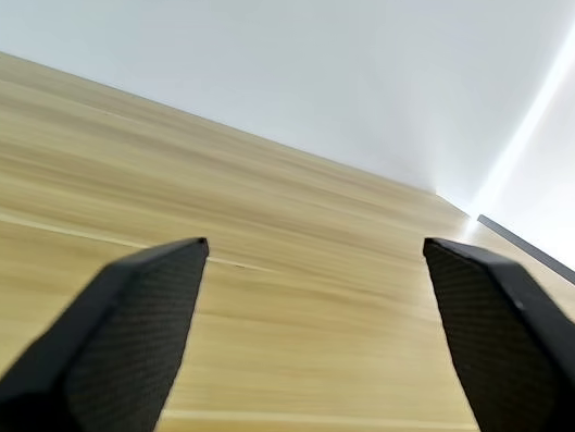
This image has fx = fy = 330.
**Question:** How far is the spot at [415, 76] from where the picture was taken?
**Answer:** 0.679 m

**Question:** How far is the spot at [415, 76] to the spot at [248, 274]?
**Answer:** 0.608 m

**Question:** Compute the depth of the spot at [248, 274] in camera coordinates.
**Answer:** 0.258 m

